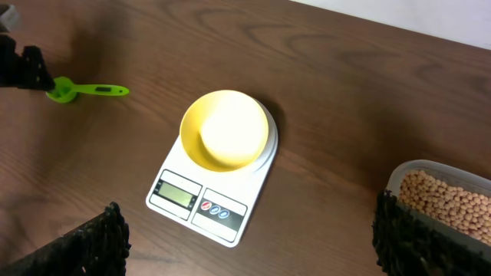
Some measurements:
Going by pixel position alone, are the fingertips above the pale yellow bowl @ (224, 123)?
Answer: No.
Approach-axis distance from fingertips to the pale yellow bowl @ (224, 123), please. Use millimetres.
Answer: 279 millimetres.
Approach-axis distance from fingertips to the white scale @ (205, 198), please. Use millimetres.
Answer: 220 millimetres.
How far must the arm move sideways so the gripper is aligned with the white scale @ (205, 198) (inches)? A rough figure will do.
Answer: 2 inches left.
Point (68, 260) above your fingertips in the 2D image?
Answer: No.
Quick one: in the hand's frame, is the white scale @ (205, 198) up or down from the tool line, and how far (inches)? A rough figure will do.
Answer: 6 inches down.
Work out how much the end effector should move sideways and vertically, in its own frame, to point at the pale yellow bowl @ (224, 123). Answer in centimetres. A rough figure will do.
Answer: 3 centimetres left; 7 centimetres down.
